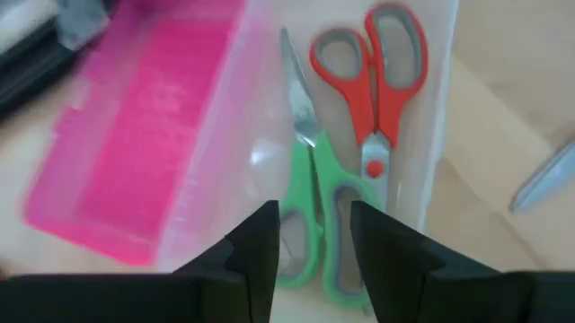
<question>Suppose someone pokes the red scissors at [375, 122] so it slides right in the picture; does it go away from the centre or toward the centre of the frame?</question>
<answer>away from the centre</answer>
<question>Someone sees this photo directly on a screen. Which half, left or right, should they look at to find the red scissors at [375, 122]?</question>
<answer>right</answer>
